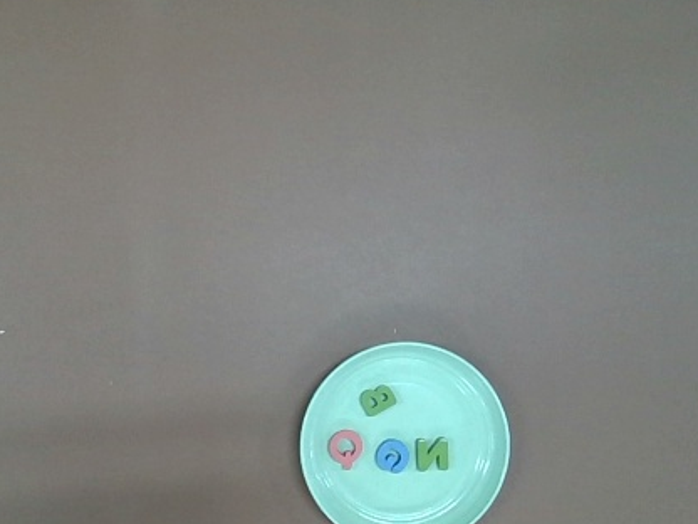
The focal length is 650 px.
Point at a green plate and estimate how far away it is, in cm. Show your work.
Location: (403, 430)
Edge pixels: (301, 445), (509, 445)
Size in the image = 509 - 301 = 208 px
Physical size ~ 19.7 cm
Distance from the camera = focal length * physical size / size in the image = 650 * 19.7 / 208 = 61.6 cm
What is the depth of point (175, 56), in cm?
62.9
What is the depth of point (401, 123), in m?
0.626
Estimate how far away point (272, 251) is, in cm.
63.3
